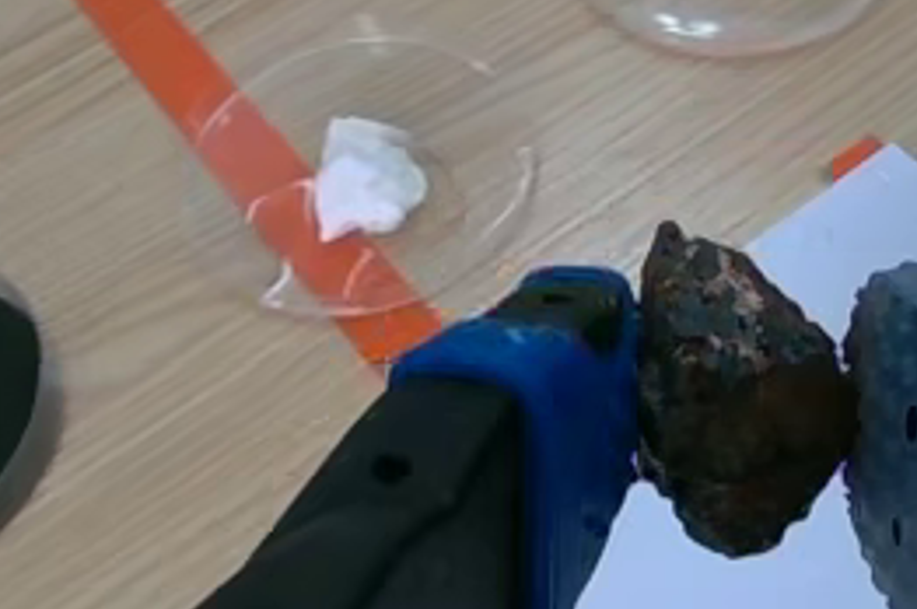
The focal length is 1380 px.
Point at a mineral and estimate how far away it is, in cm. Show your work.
Location: (736, 386)
Edge pixels: (638, 390), (852, 390)
Apparent size = 852 - 638 = 214 px
Physical size ≈ 2.1 cm
Depth = focal length * physical size / apparent size = 1380 * 2.1 / 214 = 13.5 cm
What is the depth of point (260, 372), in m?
0.320
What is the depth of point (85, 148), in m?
0.361
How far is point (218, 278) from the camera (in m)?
0.335
